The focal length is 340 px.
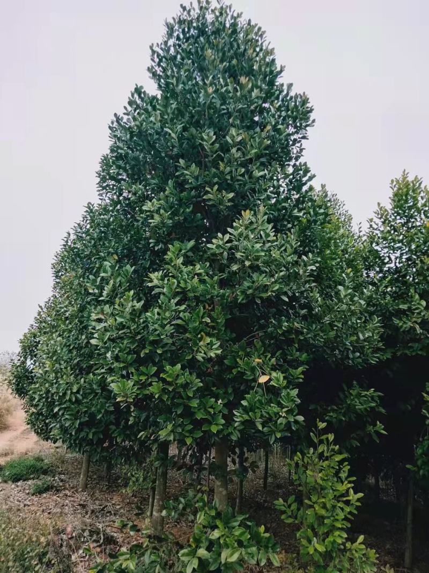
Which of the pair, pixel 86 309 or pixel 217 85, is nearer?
pixel 217 85

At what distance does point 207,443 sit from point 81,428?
2.19 m

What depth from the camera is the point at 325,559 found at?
385 centimetres

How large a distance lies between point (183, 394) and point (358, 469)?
21.9ft

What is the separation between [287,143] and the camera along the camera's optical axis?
5148mm

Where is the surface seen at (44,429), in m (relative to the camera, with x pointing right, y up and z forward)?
(-4.77, -4.03, 9.62)

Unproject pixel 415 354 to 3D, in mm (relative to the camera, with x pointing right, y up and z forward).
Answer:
(3398, -1149, 5770)

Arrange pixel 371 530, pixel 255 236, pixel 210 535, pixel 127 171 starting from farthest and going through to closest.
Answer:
1. pixel 371 530
2. pixel 127 171
3. pixel 255 236
4. pixel 210 535

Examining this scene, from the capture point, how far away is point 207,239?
16.8ft

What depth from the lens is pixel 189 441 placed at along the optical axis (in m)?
3.58

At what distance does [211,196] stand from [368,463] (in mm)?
7771

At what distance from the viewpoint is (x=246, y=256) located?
394 cm

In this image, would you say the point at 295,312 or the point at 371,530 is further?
the point at 371,530

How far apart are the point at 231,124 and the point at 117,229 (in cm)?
241

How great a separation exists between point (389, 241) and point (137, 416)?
5246 millimetres

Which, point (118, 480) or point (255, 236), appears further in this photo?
point (118, 480)

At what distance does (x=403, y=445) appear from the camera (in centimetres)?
674

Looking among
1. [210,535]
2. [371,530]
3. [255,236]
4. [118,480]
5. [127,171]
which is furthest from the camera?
[118,480]

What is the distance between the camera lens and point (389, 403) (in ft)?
21.1

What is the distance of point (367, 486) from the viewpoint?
10.2 m

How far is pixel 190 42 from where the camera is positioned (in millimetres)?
5156

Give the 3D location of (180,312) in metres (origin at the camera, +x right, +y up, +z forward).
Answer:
(-0.39, -0.30, 3.95)

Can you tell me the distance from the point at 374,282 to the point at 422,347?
141cm
